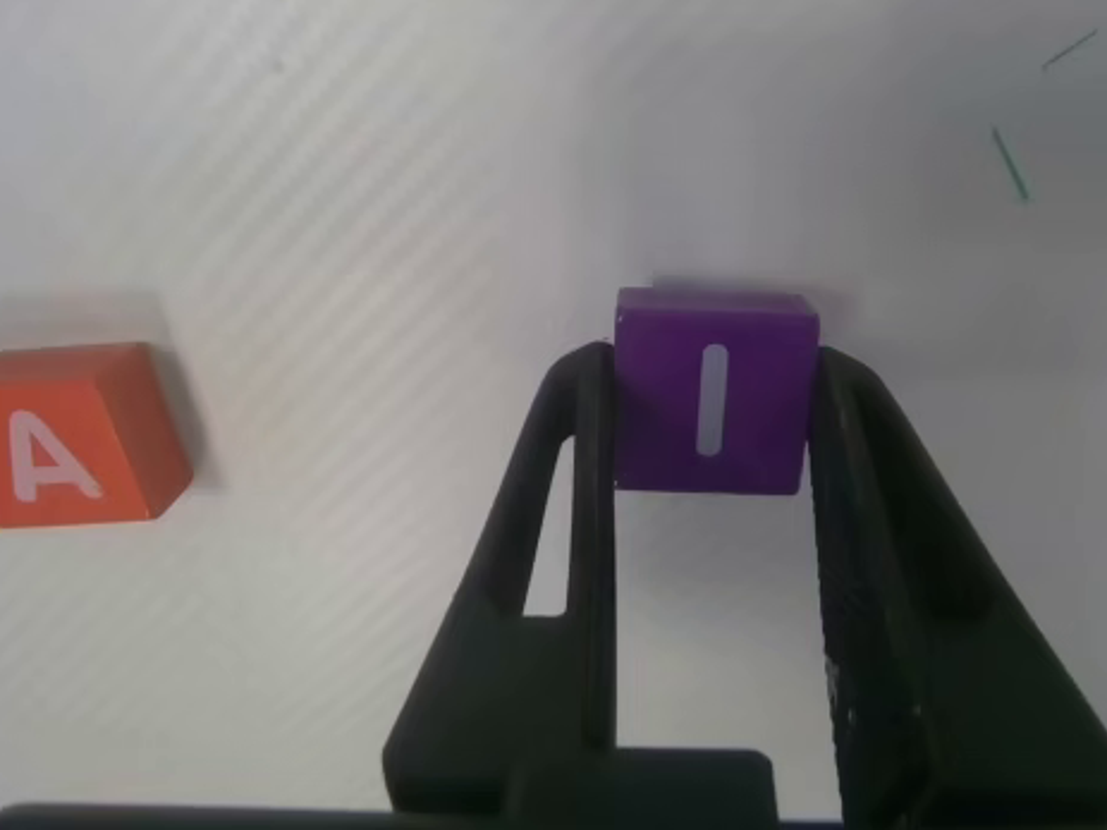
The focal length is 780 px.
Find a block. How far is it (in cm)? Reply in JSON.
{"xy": [49, 415], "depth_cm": 12.5}
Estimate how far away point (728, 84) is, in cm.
11.8
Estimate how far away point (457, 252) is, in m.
0.128
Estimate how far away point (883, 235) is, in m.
0.128
